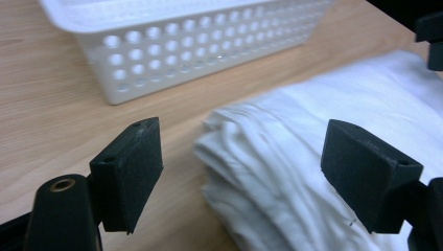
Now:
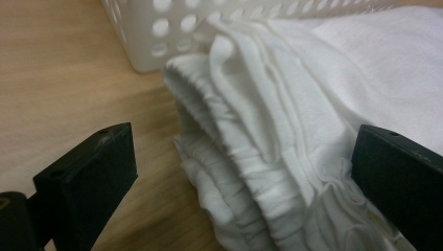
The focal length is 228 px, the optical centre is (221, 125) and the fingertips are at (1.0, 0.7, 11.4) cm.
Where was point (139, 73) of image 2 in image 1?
[113, 105]
